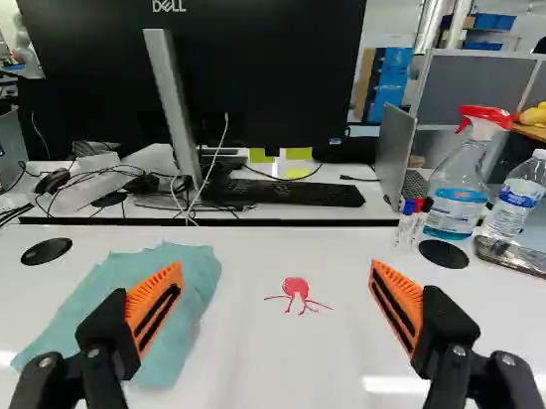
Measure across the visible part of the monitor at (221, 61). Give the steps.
True size ≈ 68.6 cm
Endpoints: (41, 61), (355, 61)
Apparent size = 355 - 41 = 314 px
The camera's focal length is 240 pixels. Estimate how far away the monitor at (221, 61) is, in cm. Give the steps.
Distance from the camera = focal length * true size / apparent size = 240 * 68.6 / 314 = 52.4 cm
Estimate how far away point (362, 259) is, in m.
0.474
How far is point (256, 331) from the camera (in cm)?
34.5
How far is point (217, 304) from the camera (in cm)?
38.3
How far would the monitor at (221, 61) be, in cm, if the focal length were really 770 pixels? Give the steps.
Distance from the camera = focal length * true size / apparent size = 770 * 68.6 / 314 = 168.2 cm
